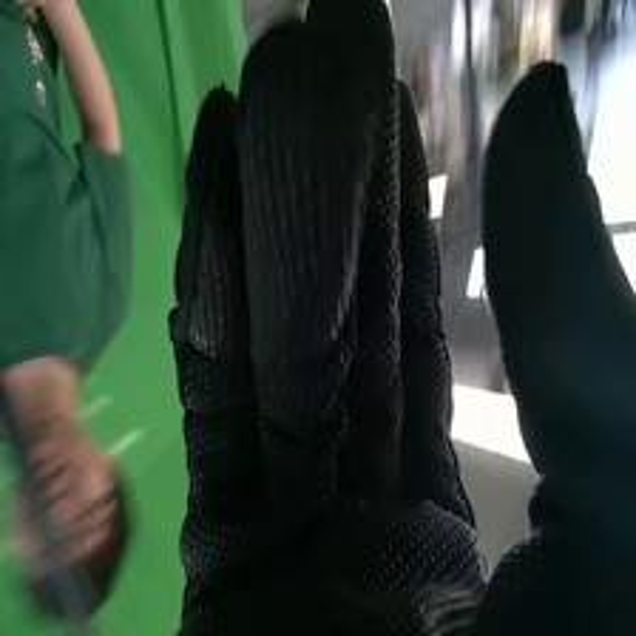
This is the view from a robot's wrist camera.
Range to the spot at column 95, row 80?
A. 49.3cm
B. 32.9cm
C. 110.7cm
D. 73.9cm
D
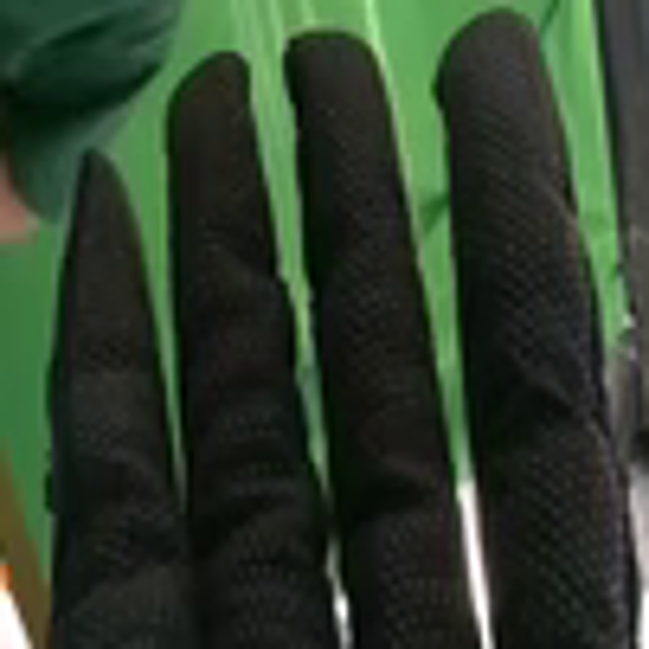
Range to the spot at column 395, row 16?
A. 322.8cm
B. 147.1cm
B
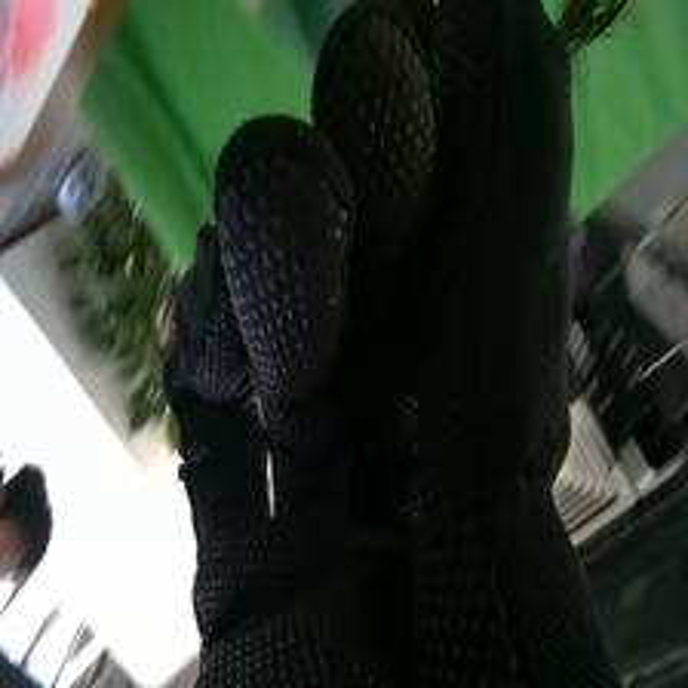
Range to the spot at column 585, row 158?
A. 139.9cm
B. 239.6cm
A
